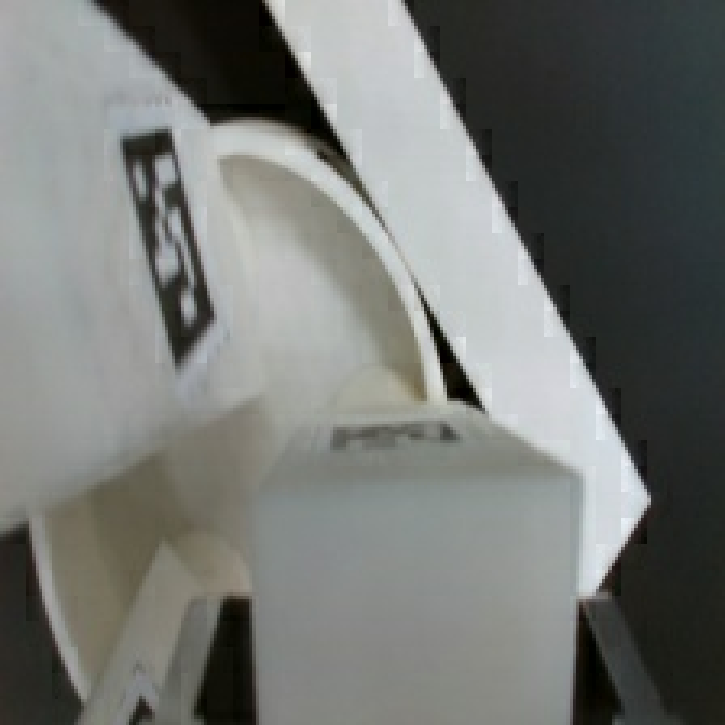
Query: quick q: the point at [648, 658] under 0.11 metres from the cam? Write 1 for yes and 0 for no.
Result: 0
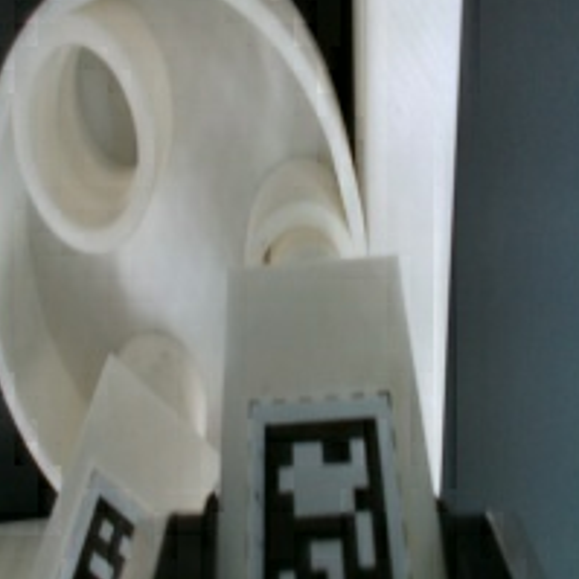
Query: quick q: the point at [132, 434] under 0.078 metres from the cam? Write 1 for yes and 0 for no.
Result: 0
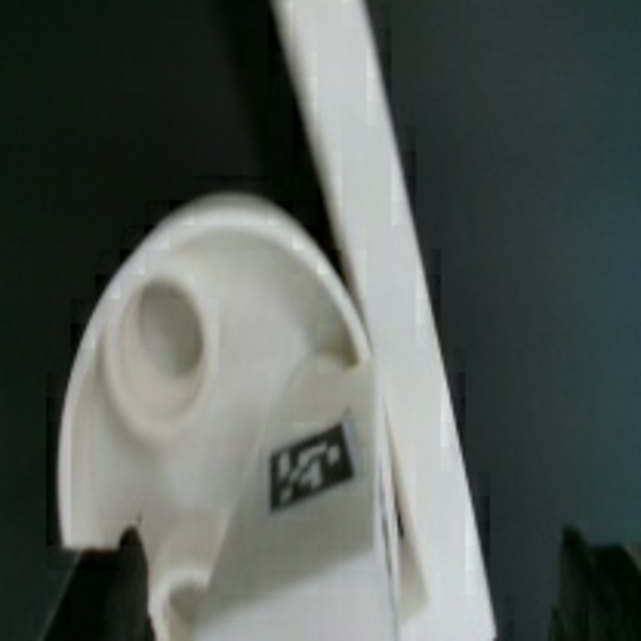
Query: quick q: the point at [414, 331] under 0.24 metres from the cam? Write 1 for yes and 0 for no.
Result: 1
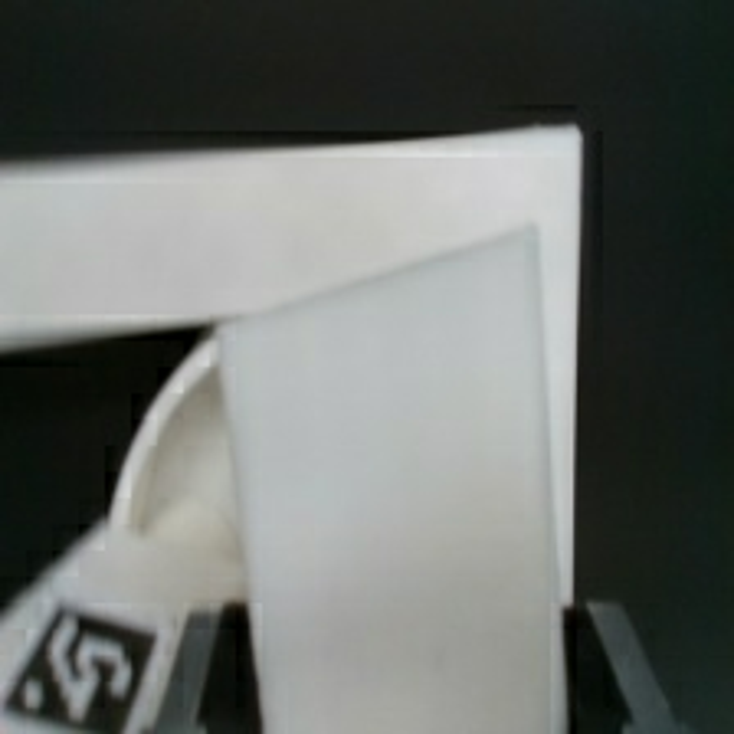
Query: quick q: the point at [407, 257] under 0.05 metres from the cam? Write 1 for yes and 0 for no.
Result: 0
